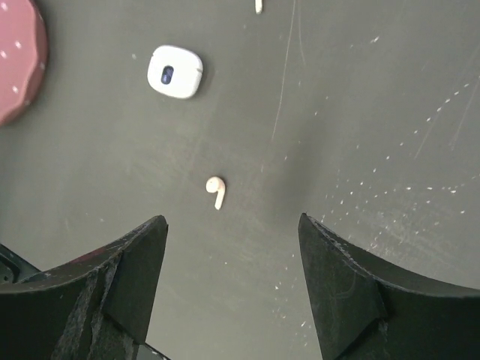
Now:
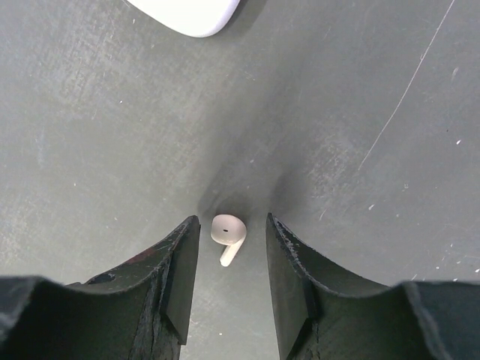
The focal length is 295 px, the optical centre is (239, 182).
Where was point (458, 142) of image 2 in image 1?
[315, 113]
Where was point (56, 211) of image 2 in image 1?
[134, 197]
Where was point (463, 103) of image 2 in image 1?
[309, 95]
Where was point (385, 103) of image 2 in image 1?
[273, 105]
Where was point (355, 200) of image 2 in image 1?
[276, 155]
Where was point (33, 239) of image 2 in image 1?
[123, 217]
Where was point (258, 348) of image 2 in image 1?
[250, 270]
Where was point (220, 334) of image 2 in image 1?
[226, 262]
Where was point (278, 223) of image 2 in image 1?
on the gripper
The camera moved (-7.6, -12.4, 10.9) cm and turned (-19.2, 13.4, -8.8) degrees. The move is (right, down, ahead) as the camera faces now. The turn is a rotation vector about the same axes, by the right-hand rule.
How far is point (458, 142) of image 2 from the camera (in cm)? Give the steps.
Same point in image 1: (315, 113)
Lens distortion: small
Without the rotation = (315, 113) rotated by (19.2, -13.4, 8.8) degrees = (268, 10)
Disparity in x = 268 - 458 = -190 px
Pixels from centre = 268 - 239 = 29 px
Depth = (focal length * move right - pixels from centre * move ahead) / disparity = (295 * (-7.6) - 29 * 10.9) / (-190) = (-2242 - 316.1) / (-190) = -2558.1 / (-190) = 13.5 cm
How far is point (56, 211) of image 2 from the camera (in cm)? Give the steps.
Same point in image 1: (134, 197)
Lens distortion: small
Without the rotation = (134, 197) rotated by (19.2, -13.4, 8.8) degrees = (46, 65)
Disparity in y = 65 - 211 = -146 px
Pixels from centre = 65 - 182 = -117 px
Depth = (focal length * move down - pixels from centre * move ahead) / disparity = (295 * (-12.4) - (-117) * 10.9) / (-146) = (-3658 - (-1275.3)) / (-146) = -2382.7 / (-146) = 16.3 cm
